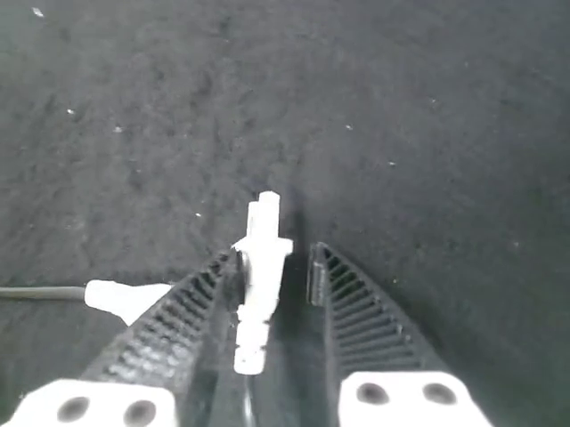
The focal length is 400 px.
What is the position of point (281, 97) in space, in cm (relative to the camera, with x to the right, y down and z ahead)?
(0.1, -3.7, 13.4)

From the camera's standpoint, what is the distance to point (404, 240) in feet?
0.401

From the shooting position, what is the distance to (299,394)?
0.131 m

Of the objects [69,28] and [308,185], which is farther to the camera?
[69,28]

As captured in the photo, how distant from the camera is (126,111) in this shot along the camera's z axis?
15.0 cm

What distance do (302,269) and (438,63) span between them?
0.246 ft

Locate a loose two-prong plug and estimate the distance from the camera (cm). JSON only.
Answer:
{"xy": [260, 253], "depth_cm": 11.8}

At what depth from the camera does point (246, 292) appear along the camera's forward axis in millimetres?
119

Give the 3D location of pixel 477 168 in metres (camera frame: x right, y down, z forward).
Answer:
(0.057, -0.011, 0.117)

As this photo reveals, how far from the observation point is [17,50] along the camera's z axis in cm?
16.5

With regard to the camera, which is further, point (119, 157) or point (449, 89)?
point (119, 157)

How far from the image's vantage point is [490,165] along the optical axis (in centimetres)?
11.6

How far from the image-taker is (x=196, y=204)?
5.60 inches

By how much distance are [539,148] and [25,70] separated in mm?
187

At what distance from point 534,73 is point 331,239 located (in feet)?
0.244

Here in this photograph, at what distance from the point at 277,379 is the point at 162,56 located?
11.9cm

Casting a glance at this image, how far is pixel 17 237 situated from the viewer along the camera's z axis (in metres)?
0.164

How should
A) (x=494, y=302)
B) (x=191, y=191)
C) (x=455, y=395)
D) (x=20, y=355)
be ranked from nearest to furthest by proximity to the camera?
(x=455, y=395)
(x=494, y=302)
(x=191, y=191)
(x=20, y=355)
